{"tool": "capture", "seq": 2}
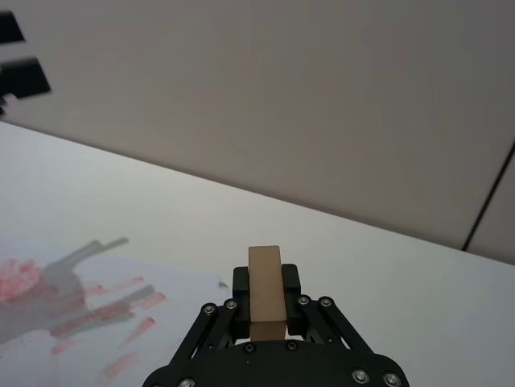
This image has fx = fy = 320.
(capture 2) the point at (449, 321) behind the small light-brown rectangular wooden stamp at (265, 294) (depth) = 0.132 m
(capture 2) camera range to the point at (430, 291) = 0.307 m
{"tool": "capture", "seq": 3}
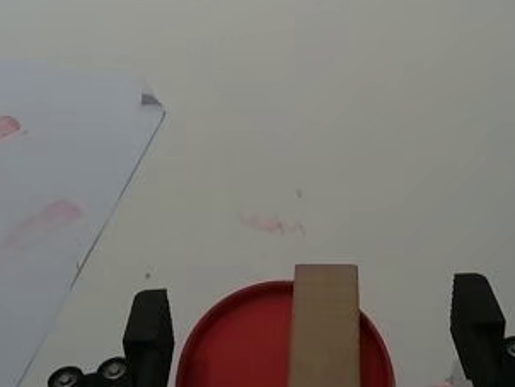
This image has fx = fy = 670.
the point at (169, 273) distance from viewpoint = 0.248 m
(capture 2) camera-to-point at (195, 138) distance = 0.471 m
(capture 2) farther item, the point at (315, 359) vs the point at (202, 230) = the point at (202, 230)
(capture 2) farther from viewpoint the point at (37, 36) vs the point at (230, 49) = the point at (37, 36)
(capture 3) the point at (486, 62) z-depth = 0.295 m
